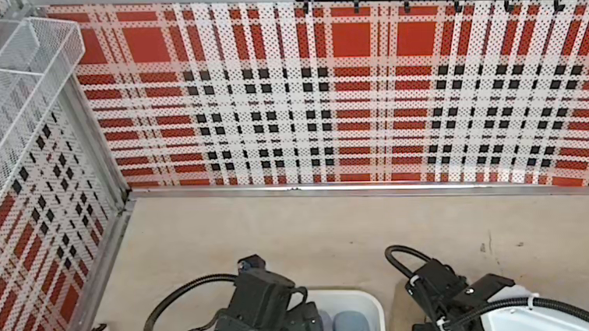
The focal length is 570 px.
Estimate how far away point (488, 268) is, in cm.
111.4
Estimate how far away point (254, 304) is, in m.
0.614
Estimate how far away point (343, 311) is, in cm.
101.4
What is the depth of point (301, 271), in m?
1.099
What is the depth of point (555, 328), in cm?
59.3
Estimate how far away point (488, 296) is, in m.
0.674
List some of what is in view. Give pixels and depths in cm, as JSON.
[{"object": "white plastic storage tray", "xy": [378, 304], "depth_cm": 96.6}]
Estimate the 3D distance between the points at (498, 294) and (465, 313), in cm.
4.6
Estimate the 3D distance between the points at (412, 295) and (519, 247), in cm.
43.3
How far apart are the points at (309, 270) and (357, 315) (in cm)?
15.0
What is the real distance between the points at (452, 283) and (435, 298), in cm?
3.6
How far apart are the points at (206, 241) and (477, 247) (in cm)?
54.7
